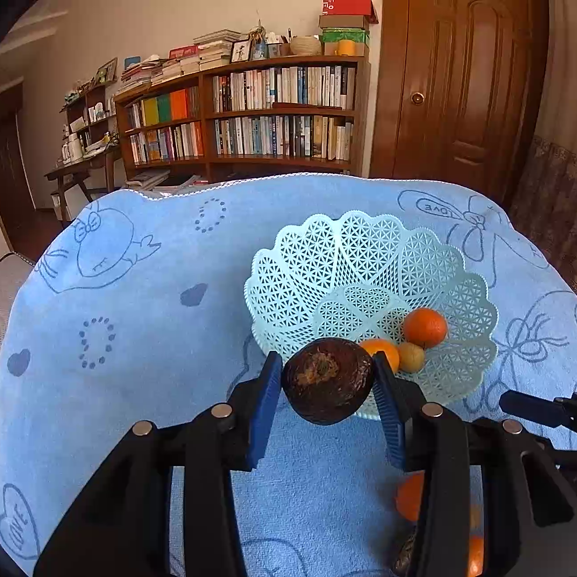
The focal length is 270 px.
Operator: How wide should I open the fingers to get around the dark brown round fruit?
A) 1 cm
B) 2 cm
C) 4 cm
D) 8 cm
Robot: C
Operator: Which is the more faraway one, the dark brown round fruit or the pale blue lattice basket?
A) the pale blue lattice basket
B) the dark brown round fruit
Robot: A
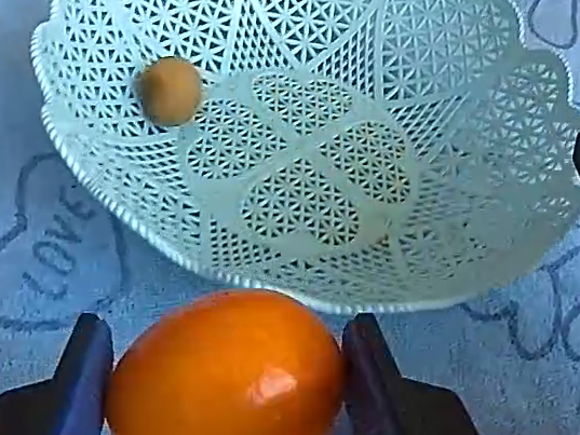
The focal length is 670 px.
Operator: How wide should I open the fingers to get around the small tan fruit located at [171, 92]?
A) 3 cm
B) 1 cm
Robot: A
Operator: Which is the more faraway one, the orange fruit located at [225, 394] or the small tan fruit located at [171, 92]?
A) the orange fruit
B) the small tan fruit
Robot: B
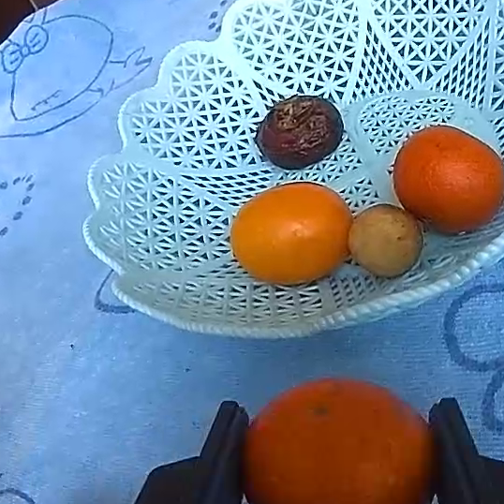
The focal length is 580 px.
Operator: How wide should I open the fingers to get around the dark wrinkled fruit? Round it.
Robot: 4 cm
